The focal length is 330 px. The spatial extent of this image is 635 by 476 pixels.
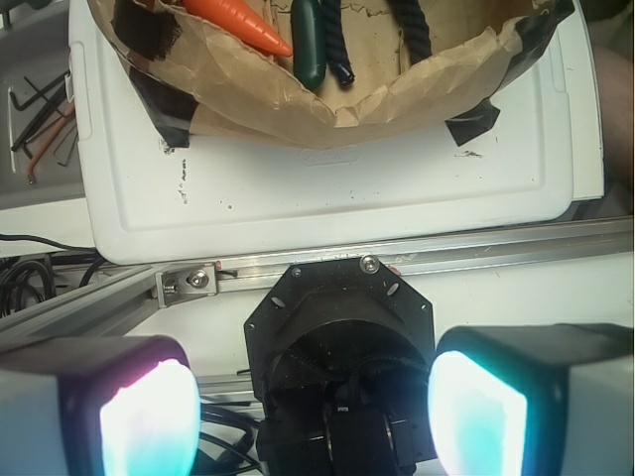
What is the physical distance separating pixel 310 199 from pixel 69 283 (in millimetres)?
212

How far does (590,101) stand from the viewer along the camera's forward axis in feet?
0.79

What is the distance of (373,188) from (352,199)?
0.70 inches

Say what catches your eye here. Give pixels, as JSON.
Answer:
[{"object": "metal rail", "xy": [477, 252]}]

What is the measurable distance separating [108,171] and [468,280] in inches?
11.63

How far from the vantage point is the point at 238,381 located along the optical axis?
25.1 cm

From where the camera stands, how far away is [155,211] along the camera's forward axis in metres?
0.26

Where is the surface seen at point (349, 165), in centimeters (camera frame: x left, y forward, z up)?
(-3.7, 25.0, 5.9)

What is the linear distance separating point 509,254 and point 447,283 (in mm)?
53

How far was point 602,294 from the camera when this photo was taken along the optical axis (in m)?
0.24

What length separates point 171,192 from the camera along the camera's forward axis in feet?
0.84

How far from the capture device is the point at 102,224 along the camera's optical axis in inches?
10.12

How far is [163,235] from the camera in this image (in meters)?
0.26

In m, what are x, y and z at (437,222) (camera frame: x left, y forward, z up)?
(-0.102, 0.245, 0.015)

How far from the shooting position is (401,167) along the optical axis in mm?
248
